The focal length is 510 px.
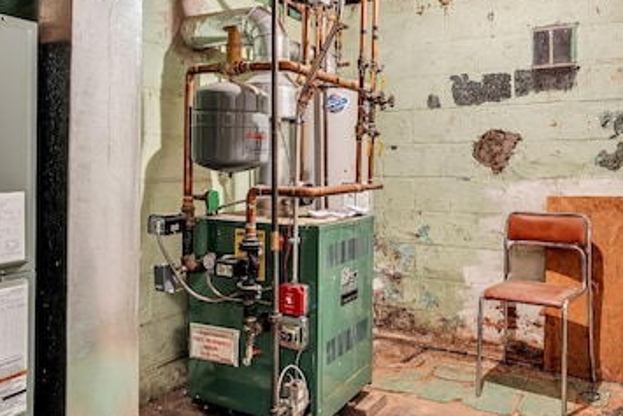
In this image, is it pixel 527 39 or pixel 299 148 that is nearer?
pixel 299 148

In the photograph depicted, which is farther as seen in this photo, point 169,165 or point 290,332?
point 169,165

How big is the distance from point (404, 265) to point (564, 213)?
44.5 inches

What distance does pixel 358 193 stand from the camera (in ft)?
8.98

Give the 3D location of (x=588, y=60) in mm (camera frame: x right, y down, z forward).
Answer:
(1639, -868, 2796)

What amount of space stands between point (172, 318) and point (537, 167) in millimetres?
2277

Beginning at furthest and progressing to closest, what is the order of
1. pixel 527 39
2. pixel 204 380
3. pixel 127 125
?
pixel 527 39
pixel 204 380
pixel 127 125

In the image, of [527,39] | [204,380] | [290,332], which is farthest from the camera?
[527,39]

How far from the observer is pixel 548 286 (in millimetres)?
2710

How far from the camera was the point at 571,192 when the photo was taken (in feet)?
9.60

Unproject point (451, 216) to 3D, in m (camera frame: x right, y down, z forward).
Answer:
(0.95, 0.05, 3.33)

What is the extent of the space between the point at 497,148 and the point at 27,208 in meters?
2.67

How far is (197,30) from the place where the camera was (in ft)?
8.60

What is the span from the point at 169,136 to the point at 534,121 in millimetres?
2139

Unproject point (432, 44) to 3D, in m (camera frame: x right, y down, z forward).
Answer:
(0.83, -1.11, 3.30)

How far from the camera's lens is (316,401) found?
224 cm

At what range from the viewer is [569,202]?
9.47 ft

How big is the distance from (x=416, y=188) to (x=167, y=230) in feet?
6.11

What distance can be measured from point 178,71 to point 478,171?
1917 millimetres

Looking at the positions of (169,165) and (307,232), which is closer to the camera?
(307,232)

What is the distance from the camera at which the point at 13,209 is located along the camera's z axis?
120 cm

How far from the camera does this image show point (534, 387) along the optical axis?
2776 mm

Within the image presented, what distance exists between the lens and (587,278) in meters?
2.69
